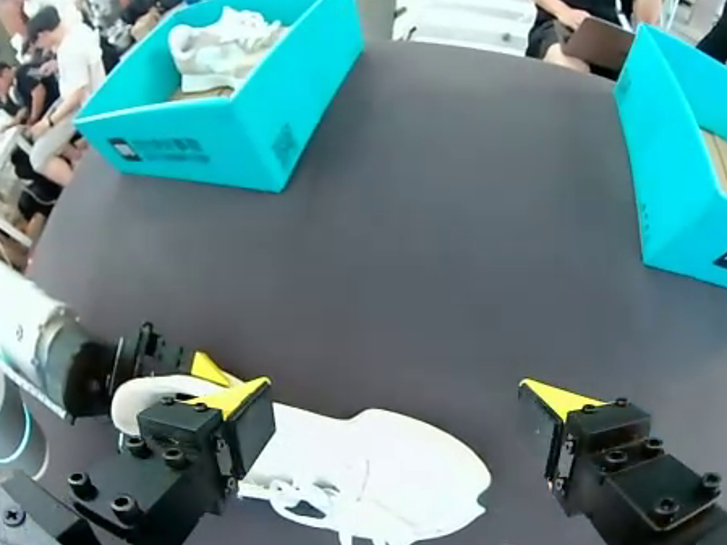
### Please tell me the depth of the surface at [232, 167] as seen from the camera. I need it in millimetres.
352

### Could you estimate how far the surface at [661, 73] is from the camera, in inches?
8.5

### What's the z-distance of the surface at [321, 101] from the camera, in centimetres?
39.9

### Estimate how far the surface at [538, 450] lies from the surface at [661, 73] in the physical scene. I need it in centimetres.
40.6

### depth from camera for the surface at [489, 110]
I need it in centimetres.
37.7

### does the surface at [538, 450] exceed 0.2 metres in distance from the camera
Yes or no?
no

